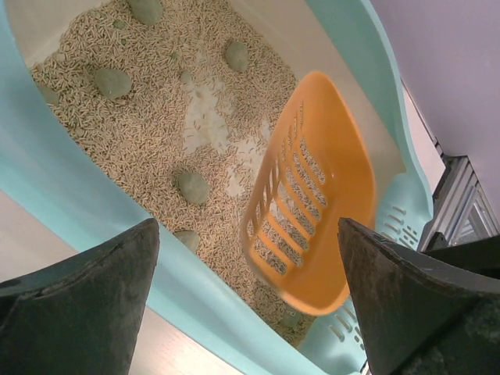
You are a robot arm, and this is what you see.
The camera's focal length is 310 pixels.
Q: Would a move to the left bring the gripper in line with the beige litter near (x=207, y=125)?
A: Yep
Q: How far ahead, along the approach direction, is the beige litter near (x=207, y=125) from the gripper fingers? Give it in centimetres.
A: Looks like 19.9 centimetres.
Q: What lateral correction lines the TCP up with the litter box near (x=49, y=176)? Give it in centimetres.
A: I'd say 9.7 centimetres left.
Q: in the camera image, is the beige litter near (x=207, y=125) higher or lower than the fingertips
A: The beige litter near (x=207, y=125) is higher in the camera image.
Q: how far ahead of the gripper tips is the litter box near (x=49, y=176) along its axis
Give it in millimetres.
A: It's 18 millimetres.
